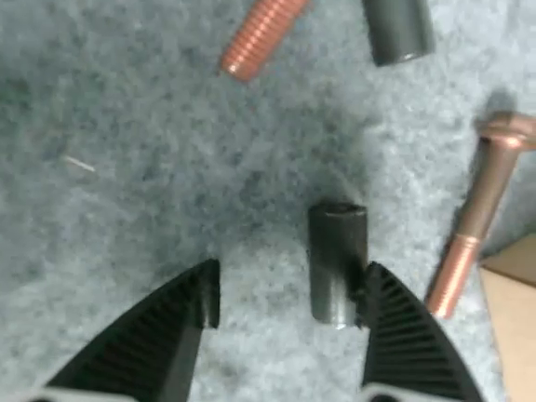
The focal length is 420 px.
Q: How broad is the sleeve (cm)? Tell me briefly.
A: Best guess: 1.8cm.
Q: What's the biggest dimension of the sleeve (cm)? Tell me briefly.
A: around 3.8cm
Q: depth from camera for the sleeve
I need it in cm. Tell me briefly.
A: Estimated at 12.4cm.
